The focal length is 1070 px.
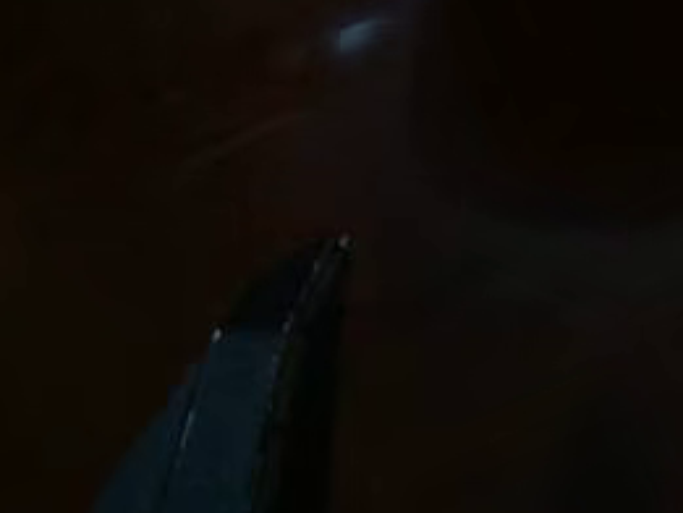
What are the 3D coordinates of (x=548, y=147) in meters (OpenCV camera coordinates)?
(0.045, -0.023, 0.226)

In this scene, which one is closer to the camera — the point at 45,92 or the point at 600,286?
the point at 600,286

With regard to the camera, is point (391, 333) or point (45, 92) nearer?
point (391, 333)

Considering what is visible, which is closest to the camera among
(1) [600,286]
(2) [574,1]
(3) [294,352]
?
(3) [294,352]

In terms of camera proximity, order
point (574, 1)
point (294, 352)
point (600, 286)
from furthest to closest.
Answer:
point (574, 1)
point (600, 286)
point (294, 352)

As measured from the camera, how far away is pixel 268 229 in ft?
0.79

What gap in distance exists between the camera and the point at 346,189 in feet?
0.78

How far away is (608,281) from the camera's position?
0.20 meters

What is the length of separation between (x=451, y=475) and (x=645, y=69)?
0.10 meters

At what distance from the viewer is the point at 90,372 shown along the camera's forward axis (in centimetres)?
23.1

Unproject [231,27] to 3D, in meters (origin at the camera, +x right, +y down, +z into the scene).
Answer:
(-0.029, -0.062, 0.287)

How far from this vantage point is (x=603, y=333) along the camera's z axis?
0.20 metres

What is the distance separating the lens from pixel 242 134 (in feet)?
0.85

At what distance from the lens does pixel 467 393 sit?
0.649 ft

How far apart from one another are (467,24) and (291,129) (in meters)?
0.05

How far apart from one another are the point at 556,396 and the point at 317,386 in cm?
10.7

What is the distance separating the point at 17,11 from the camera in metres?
0.32

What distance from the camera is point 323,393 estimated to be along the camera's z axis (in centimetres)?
9.6

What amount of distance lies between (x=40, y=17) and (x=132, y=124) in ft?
0.22

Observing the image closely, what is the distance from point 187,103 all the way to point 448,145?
7.4cm

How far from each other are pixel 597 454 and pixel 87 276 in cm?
12.3

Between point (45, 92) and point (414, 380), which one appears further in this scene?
point (45, 92)

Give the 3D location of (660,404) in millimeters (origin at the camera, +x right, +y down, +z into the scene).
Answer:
(55, 26, 184)
